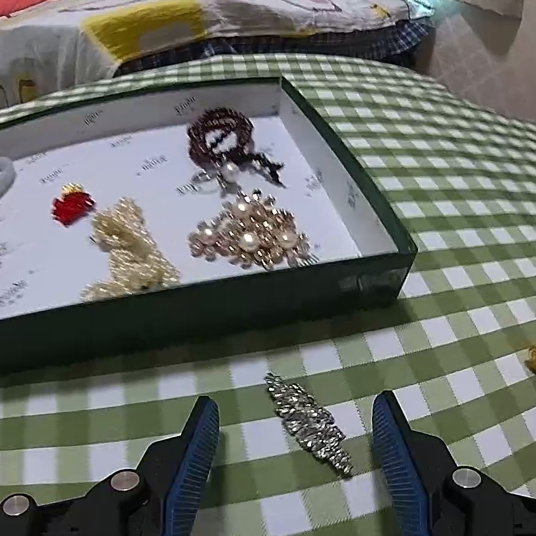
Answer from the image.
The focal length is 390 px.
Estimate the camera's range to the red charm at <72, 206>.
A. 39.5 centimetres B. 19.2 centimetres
B
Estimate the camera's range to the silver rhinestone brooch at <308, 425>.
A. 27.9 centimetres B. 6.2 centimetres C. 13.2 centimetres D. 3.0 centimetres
C
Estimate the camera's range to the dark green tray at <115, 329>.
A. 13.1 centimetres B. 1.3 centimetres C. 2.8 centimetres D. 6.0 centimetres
A
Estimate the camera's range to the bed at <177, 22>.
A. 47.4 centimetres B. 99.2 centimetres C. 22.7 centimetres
A
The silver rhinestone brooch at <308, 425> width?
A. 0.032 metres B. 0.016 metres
B
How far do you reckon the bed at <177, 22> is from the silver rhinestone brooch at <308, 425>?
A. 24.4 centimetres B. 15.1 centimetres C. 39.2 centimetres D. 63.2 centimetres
D
